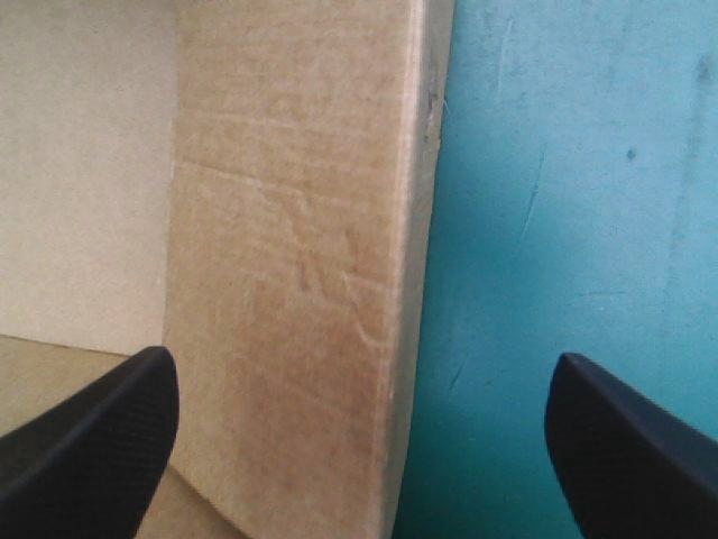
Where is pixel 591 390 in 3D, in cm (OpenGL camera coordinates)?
(4.3, -2.7, -10.2)

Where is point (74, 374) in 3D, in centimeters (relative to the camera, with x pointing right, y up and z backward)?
(-13.1, -6.1, -25.9)

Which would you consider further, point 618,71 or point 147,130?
point 147,130

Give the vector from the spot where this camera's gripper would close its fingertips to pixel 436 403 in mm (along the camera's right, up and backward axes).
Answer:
(33, -37, -116)

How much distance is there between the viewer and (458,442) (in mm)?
239

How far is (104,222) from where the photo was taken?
0.26 meters

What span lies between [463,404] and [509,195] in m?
0.09

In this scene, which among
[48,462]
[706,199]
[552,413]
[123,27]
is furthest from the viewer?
[123,27]

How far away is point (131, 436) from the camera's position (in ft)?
0.33

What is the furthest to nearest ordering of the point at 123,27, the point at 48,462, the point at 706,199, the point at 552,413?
the point at 123,27
the point at 706,199
the point at 552,413
the point at 48,462

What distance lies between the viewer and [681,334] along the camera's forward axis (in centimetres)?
21.3

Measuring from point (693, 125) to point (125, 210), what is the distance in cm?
23.6

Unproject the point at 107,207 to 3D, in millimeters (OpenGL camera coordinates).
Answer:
(-116, 17, -258)

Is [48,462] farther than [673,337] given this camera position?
No

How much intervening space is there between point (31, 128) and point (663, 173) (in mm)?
271

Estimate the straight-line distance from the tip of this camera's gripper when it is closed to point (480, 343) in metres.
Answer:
0.12

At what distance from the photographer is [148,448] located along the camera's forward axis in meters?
0.11

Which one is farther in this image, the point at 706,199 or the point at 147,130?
the point at 147,130

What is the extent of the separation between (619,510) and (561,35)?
17.0 cm

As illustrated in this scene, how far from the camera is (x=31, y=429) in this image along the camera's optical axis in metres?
0.09

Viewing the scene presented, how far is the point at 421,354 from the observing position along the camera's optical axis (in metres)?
0.24

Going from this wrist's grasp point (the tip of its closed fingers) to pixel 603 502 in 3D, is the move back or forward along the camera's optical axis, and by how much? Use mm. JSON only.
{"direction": "back", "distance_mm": 24}

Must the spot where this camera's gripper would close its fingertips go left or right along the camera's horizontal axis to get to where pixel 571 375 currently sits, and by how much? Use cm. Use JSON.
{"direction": "right", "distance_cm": 4.1}

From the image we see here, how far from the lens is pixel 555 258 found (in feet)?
0.72

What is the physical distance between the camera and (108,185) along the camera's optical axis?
256mm

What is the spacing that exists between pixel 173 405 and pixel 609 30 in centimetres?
19.2

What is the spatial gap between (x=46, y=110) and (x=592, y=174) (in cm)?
23.9
